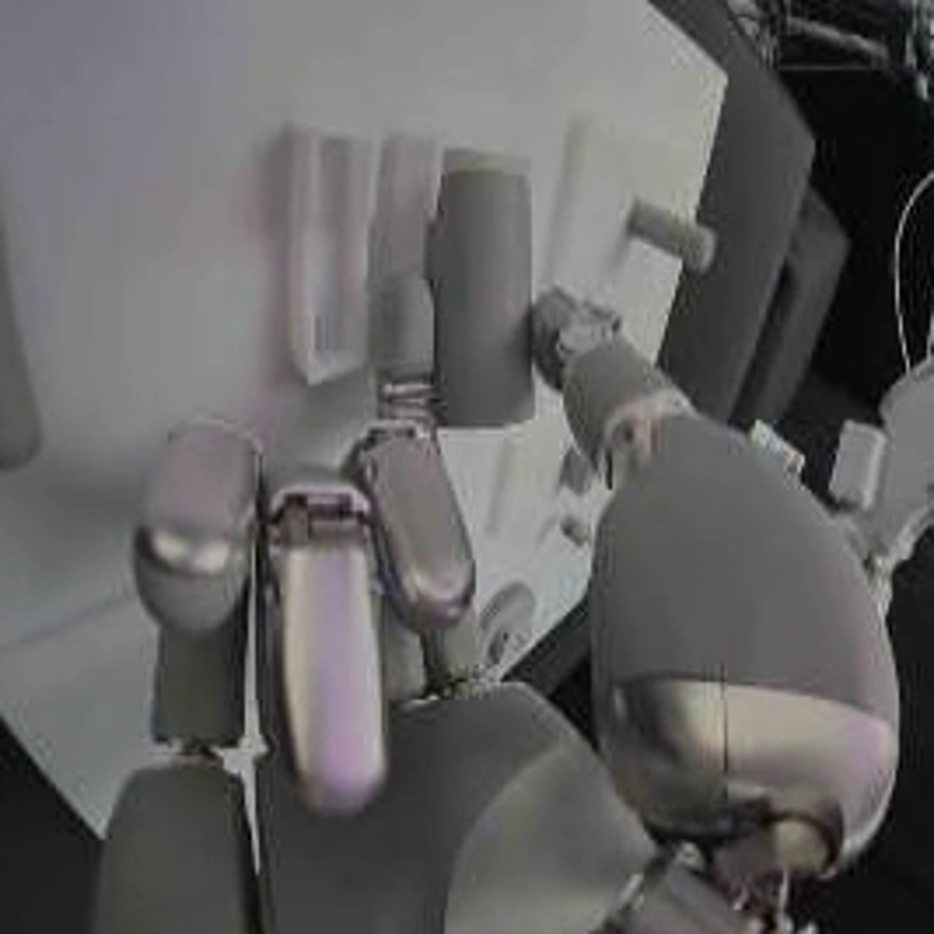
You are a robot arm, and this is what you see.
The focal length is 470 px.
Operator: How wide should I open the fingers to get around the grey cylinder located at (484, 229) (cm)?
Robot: My estimate is 2.6 cm.
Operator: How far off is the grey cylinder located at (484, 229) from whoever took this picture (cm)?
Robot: The depth is 12.5 cm.
